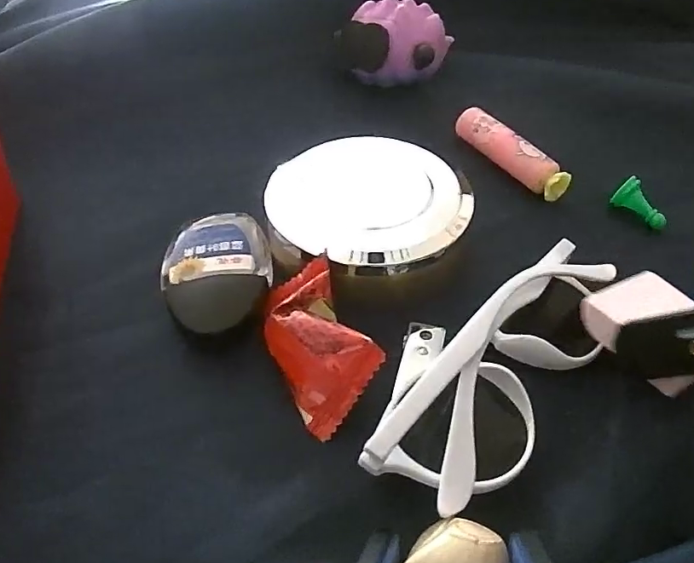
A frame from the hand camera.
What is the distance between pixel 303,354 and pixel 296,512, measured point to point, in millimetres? Just about 47 millimetres.
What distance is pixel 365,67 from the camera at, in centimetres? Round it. Roughly 31 centimetres from the viewpoint.
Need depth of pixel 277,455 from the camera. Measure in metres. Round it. Somewhere near 0.19 metres.
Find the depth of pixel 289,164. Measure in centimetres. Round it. I'd estimate 25 centimetres.
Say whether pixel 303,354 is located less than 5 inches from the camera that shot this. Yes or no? No
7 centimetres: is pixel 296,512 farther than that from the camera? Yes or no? Yes
